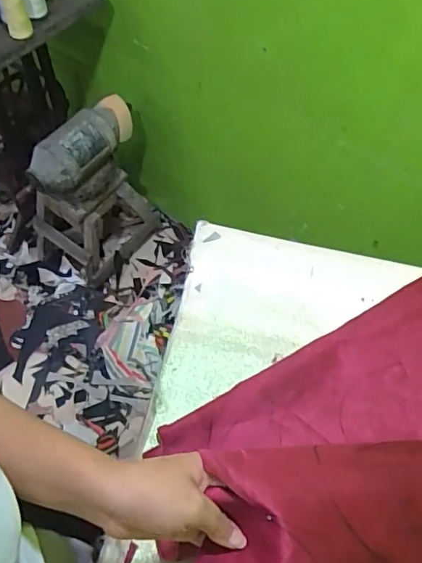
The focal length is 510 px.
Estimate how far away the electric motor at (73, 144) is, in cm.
121.2
